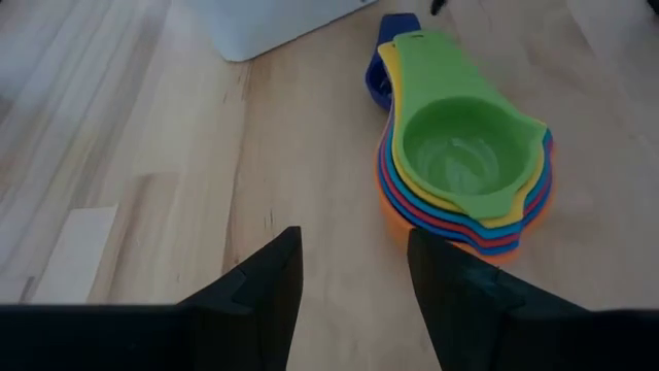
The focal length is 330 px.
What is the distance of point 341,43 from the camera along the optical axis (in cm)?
30.6

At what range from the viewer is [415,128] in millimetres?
167

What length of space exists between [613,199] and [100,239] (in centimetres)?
34.6

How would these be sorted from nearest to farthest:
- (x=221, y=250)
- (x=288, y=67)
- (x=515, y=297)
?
(x=515, y=297) → (x=221, y=250) → (x=288, y=67)

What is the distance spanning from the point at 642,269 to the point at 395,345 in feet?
0.459

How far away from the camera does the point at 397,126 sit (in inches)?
6.47

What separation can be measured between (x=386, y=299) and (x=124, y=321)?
0.175 meters

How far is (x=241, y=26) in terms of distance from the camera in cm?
28.6

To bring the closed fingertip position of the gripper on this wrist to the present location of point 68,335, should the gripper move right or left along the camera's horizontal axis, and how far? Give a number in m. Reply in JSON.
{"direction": "left", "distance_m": 0.038}

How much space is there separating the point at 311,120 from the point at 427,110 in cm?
12.0

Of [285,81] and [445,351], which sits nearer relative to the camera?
[445,351]

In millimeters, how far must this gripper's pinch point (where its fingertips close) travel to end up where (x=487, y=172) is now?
87

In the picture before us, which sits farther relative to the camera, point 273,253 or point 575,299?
point 575,299

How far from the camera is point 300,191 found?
0.777ft

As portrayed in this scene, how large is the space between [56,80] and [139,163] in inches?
7.10

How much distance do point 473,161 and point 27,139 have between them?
0.387 meters

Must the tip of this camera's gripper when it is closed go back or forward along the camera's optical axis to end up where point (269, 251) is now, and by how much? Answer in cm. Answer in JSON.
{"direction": "back", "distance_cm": 2.5}

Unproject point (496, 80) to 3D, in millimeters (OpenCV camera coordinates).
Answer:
(128, -84, 257)

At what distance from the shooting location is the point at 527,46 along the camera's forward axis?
0.269 metres

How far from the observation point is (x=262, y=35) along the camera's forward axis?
30.1 centimetres

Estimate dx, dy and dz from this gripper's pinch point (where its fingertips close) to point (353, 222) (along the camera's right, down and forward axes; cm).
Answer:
(0.4, 0.3, 11.0)

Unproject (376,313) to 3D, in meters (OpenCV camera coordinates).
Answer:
(0.025, 0.071, 0.190)

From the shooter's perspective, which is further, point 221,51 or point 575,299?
point 221,51

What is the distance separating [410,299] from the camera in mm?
191

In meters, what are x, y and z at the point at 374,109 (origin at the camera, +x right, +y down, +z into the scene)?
(0.033, -0.062, 0.262)

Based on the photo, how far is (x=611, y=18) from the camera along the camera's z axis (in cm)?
26.9

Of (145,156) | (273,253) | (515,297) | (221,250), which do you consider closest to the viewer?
(515,297)
